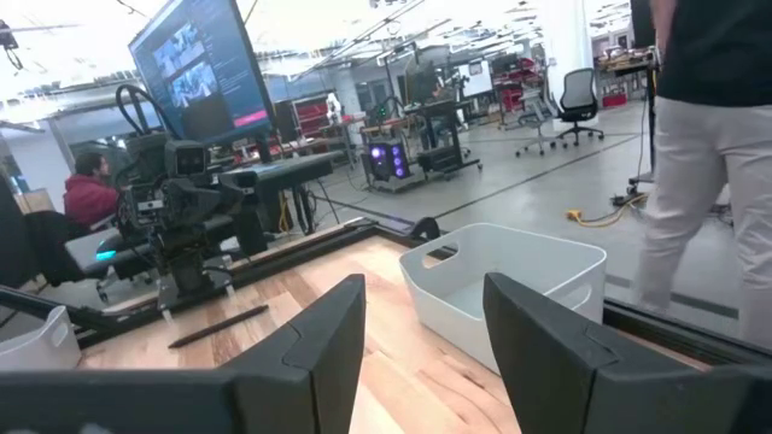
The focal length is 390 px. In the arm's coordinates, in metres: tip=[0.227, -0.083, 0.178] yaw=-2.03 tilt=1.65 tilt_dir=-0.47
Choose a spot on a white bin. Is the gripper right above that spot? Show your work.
White bin: at (556, 265)
Going straight down, the gripper lands: below the picture
Offset right in the picture ≈ 0.148 m
Offset up in the picture ≈ 0.290 m
Picture right, in the arm's axes = (cos(yaw), sin(yaw)) = (cos(-2.03), sin(-2.03)) = (-0.443, -0.896)
Picture up, in the arm's axes = (-sin(yaw), cos(yaw)) = (0.896, -0.443)
Move = offset right × picture right + offset up × picture up = 0.148 × (-0.443, -0.896) + 0.290 × (0.896, -0.443) = (0.194, -0.261) m
New position = tip + move = (0.227, -0.083) + (0.194, -0.261) = (0.421, -0.344) m
Distance to move = √(0.194² + (-0.261)²) = 0.325 m
Lined up (within 0.02 m)? 0.325 ≥ 0.02, so no
